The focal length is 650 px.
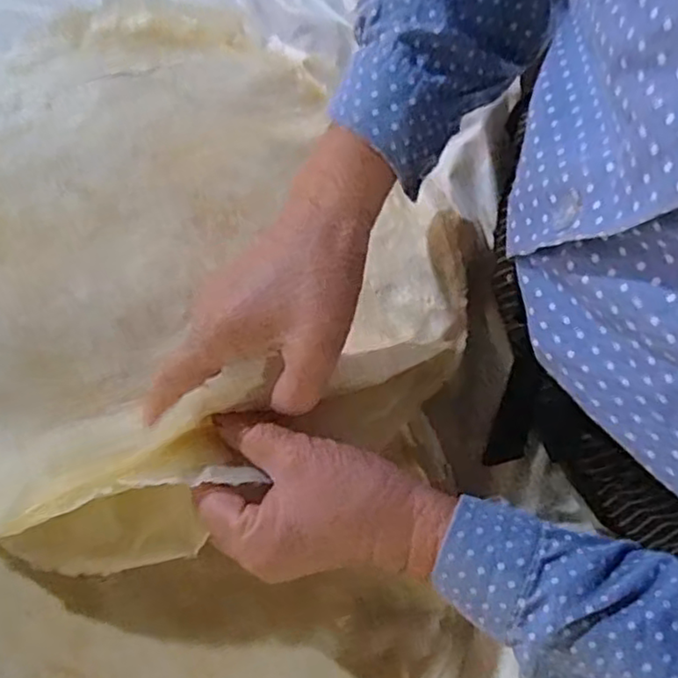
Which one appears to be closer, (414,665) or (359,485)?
(359,485)

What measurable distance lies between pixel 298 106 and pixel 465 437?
10.15 inches

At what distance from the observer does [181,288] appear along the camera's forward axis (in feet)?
1.378

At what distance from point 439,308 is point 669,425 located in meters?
0.209

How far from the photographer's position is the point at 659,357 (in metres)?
0.214

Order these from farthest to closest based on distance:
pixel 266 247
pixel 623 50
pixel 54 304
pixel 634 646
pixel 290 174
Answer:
pixel 290 174
pixel 54 304
pixel 266 247
pixel 634 646
pixel 623 50

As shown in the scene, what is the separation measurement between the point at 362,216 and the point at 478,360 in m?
0.168

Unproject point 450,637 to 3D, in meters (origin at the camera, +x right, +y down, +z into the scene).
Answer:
(0.065, 0.173, 0.368)

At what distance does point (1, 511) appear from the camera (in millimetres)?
334

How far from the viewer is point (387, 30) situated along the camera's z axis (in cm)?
30.3

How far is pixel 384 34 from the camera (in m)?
0.304

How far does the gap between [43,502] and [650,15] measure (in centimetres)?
31.9

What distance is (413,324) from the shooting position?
0.414 meters

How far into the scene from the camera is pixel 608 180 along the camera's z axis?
226mm

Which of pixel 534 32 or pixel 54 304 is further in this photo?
pixel 54 304

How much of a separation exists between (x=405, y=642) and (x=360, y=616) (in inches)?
1.14

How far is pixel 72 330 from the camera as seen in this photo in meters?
0.403

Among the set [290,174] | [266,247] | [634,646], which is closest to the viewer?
[634,646]

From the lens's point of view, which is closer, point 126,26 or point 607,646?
point 607,646

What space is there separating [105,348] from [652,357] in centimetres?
31.3

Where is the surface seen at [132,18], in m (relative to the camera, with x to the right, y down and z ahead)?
(-0.150, -0.230, 0.476)

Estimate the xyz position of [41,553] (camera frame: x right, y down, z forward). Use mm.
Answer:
(-170, 123, 349)

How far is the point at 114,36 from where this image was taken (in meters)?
0.473
